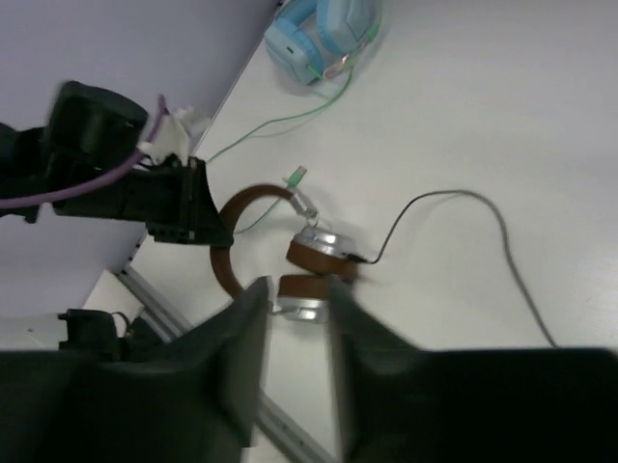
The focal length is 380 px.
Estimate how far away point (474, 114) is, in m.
0.43
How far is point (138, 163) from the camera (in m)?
0.37
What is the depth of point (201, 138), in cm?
76.3
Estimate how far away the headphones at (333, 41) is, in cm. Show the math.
Physical size: about 15.8 cm
Endpoints: (266, 41), (370, 41)
Size in the image = 370 - 266 = 104 px
Distance from the camera = focal length * physical size / size in the image = 380 * 15.8 / 104 = 57.7 cm
